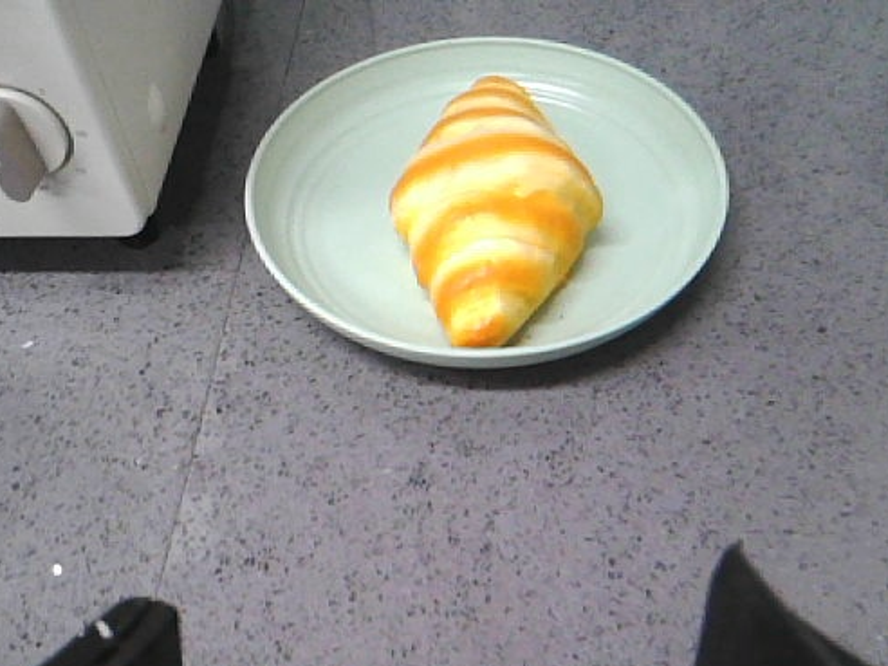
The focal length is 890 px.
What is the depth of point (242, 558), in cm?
30.0
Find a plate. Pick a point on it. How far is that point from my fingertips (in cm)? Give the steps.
Where the fingertips would meet: at (439, 656), depth ≈ 11.7 cm
Plate: at (327, 163), depth ≈ 40.5 cm
Forward = object depth − fingertip depth = 40.5 − 11.7 = 28.8 cm
Right of the fingertips ≈ -4.3 cm
Down from the fingertips ≈ -14.5 cm
Total distance = √(forward² + right² + down²) = √(28.8² + (-4.3)² + (-14.5)²) = 32.5 cm
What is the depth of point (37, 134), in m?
0.31
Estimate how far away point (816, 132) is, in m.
0.41
